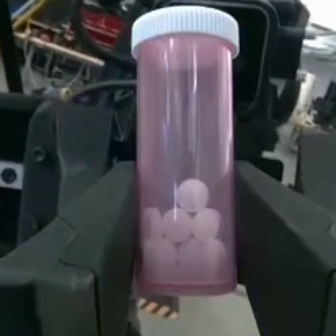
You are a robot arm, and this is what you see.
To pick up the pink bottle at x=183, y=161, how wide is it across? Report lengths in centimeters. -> 2.1
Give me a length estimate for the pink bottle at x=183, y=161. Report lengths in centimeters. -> 6.1
